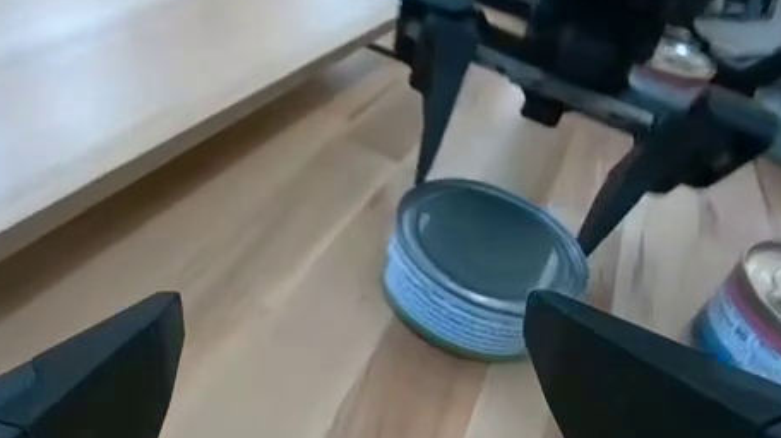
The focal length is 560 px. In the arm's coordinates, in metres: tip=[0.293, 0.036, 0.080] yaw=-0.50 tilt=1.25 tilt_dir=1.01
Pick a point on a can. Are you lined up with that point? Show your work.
Can: at (480, 248)
Spot straight below the gripper: below the image
Error right in the image ~ 0.074 m
Error up in the image ~ 0.105 m
Image right, in the arm's axes = (cos(yaw), sin(yaw)) = (cos(-0.50), sin(-0.50)) = (0.878, -0.479)
Image up, in the arm's axes = (-sin(yaw), cos(yaw)) = (0.479, 0.878)
Move = error right * image right + error up * image up = 0.074 * (0.878, -0.479) + 0.105 * (0.479, 0.878) = (0.115, 0.057) m
Target = tip + move = (0.293, 0.036) + (0.115, 0.057) = (0.408, 0.093) m
Length of the move = sqrt(0.115**2 + 0.057**2) = 0.128 m
Lined up (within 0.02 m)? 0.128 >= 0.02, so no
